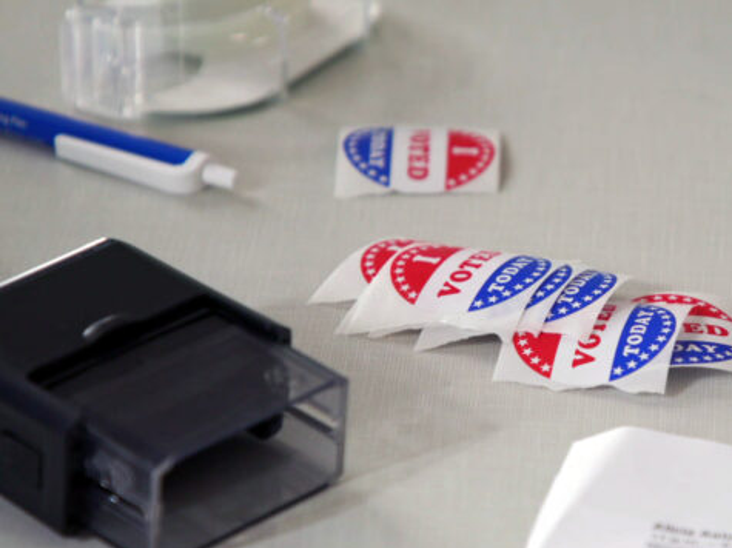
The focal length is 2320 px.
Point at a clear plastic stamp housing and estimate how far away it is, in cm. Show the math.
Pixel: (201, 439)
Endpoints: (80, 485), (342, 387)
Apparent size = √((342 - 80)² + (485 - 387)²) = 280 px
Physical size ≈ 6.2 cm
Distance from the camera = focal length × physical size / apparent size = 2320 × 6.2 / 280 = 51.4 cm
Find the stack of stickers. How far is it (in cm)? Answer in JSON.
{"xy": [538, 316], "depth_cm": 56.7}
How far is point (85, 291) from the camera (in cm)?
53.0
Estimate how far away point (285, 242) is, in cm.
60.7
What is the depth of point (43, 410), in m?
0.50
